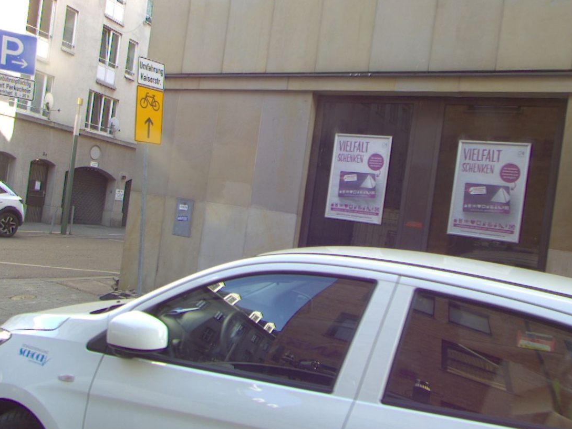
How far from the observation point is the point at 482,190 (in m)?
4.86

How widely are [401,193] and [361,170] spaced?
49cm

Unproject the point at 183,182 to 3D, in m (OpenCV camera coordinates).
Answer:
(-1.24, -0.38, 6.28)

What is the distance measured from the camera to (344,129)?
5.51m

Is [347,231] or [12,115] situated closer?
[347,231]

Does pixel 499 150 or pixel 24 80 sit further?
pixel 24 80

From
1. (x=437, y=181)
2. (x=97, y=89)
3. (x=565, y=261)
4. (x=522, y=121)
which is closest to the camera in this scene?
(x=565, y=261)

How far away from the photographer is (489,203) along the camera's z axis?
4821 mm

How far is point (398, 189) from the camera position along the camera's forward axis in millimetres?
5221

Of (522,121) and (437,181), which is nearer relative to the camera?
(522,121)

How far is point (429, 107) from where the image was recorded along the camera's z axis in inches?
200

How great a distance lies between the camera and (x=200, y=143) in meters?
6.21

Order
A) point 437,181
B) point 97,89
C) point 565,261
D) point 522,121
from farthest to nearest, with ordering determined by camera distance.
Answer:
point 97,89, point 437,181, point 522,121, point 565,261

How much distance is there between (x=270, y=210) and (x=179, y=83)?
1.98 metres

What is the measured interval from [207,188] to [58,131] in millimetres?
15560

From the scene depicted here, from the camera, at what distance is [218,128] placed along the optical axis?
20.1 ft

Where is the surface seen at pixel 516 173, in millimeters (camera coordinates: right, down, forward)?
(2090, -356, 4742)

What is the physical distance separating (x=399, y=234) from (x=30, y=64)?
432cm

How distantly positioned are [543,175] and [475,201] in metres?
0.62

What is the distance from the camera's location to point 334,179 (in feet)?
18.2

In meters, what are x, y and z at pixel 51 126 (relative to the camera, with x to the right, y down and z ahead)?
(-8.66, -3.12, 19.00)

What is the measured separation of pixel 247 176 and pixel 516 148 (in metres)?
2.78

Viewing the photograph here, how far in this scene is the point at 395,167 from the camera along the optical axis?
527 cm
